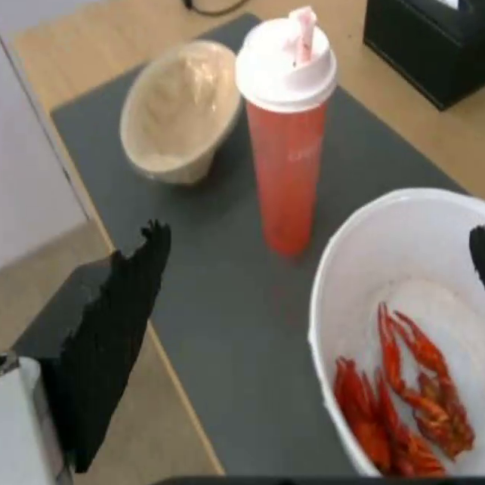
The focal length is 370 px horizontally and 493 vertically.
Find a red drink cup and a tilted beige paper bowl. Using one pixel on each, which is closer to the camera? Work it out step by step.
Red drink cup: at (287, 128), depth ~ 31.9 cm
Tilted beige paper bowl: at (178, 112), depth ~ 53.8 cm
Comparison: 31.9 < 53.8
Answer: red drink cup
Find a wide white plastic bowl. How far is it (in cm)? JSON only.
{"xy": [413, 230], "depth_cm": 38.5}
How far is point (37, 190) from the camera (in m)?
1.294
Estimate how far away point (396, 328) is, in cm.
38.3
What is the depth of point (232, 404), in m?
0.361
